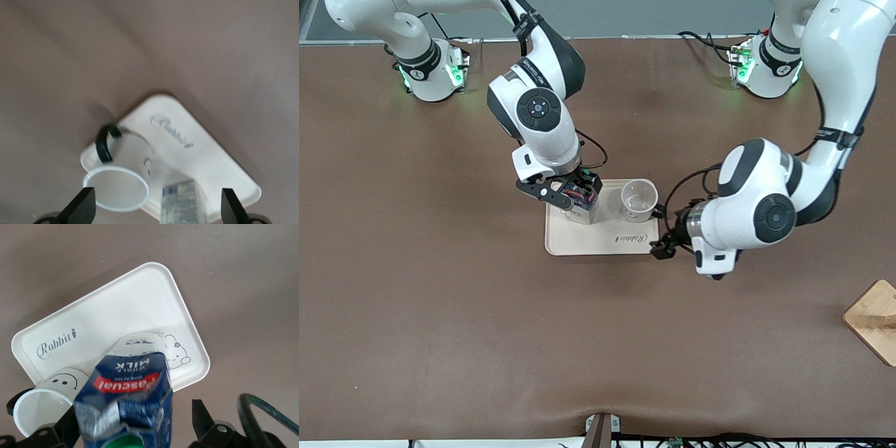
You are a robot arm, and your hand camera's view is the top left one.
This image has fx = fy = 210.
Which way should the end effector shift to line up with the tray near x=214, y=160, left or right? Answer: right
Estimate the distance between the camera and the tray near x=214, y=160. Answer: roughly 0.39 meters
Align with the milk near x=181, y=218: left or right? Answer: right
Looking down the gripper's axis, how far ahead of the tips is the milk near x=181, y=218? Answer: roughly 0.16 meters
